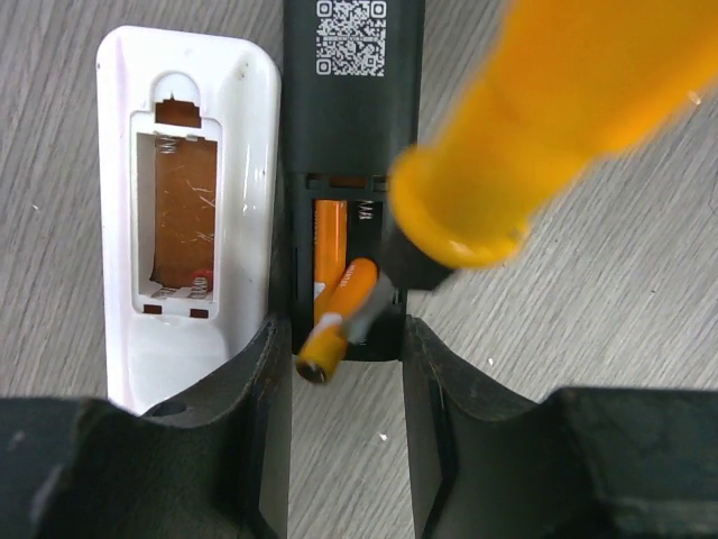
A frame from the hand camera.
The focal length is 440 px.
What's the depth of the orange-handled screwdriver at (539, 124) in this frame? I need it in centimetres. Roughly is fine. Tell me briefly.
Somewhere near 4cm.
22cm — is the point at (316, 137) closer than that to the camera?
yes
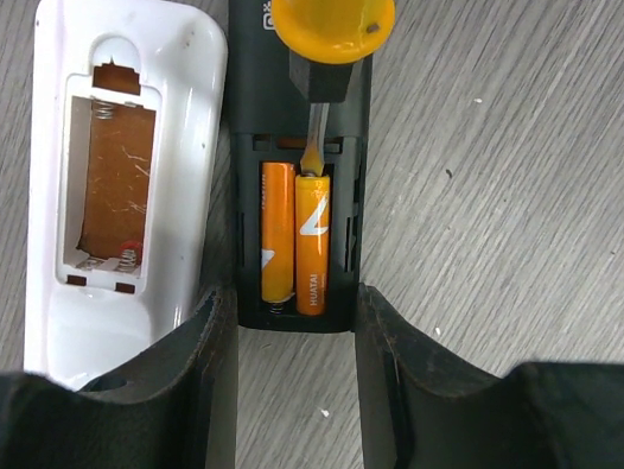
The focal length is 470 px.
What's the depth of the white remote at (185, 92) in this frame? I need it in centimetres. Roughly is fine. Tell me briefly.
Somewhere near 12cm.
20cm — is the black remote at (241, 81) closer than that to the camera?
yes
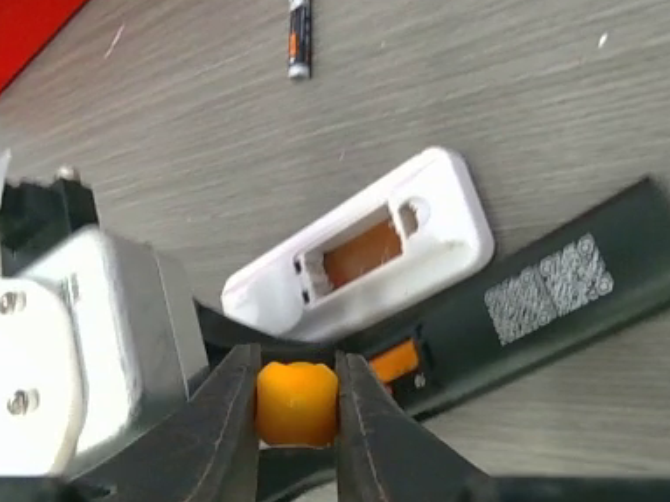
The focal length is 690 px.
What's the depth of the dark battery at (300, 32) in this frame? I need it in centimetres. Roughly is fine. Tell me briefly.
Somewhere near 31cm.
20cm — is the point at (4, 210) closer than that to the camera?
yes
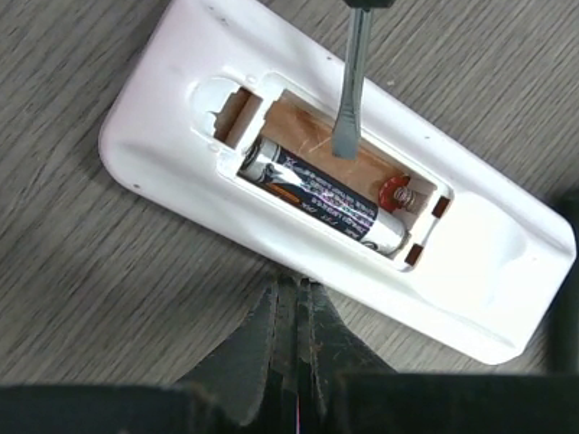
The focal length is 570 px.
What's the depth of the orange screwdriver at (345, 88) in this frame? I need it in centimetres. Roughly is fine. Tell me briefly.
Somewhere near 11cm.
6cm — is the white remote at (480, 290) closer than that to the camera?
no
